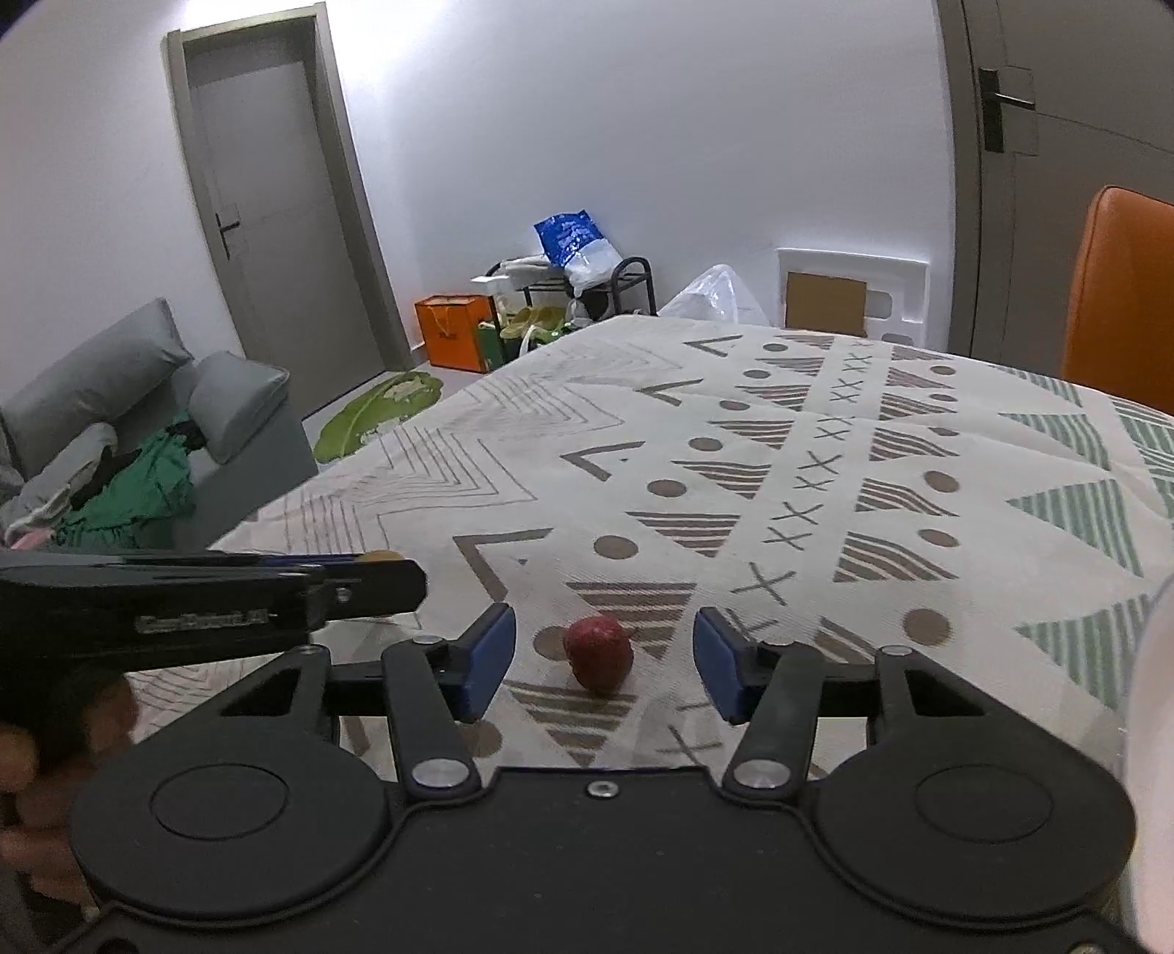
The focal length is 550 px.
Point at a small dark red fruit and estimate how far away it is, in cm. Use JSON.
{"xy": [596, 643], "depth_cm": 17.3}
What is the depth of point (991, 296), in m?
1.16
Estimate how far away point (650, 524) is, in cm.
23.6
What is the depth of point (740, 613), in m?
0.19
